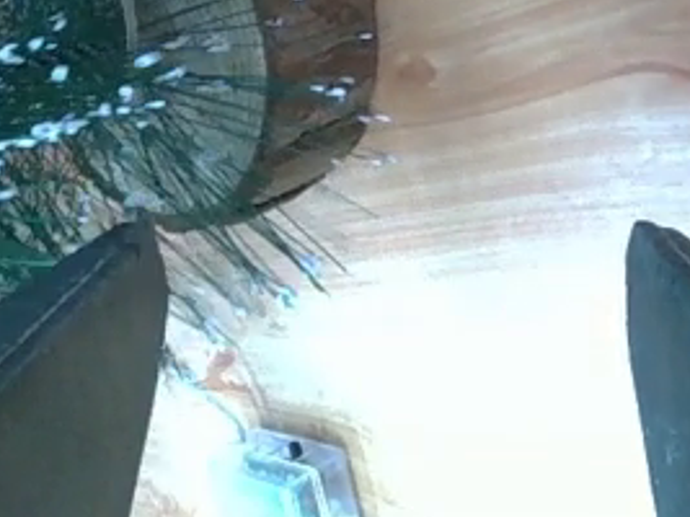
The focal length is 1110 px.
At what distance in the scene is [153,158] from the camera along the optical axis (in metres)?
0.183

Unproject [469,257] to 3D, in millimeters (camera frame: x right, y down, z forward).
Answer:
(23, -1, 204)

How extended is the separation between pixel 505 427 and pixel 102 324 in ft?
0.358

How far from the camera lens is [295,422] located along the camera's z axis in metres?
0.265

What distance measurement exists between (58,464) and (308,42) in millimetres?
98

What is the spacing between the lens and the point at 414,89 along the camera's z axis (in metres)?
0.199

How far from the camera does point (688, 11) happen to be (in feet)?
0.508

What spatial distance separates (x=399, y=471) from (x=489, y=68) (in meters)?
0.097

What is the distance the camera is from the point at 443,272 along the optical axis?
21.1 cm

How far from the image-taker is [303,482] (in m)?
0.254

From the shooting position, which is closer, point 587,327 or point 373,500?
point 587,327

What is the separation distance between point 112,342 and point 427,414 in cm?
11.2

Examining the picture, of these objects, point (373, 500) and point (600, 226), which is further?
point (373, 500)

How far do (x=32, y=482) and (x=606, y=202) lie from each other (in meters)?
0.106

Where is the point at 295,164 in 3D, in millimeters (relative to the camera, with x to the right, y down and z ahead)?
(-9, -17, 199)

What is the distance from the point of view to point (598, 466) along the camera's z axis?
200 millimetres

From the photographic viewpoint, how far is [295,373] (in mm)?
257

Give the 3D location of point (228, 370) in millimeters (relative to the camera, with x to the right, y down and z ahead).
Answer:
(-28, 27, 277)

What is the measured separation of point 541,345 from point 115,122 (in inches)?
3.29

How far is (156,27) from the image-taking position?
0.582 feet
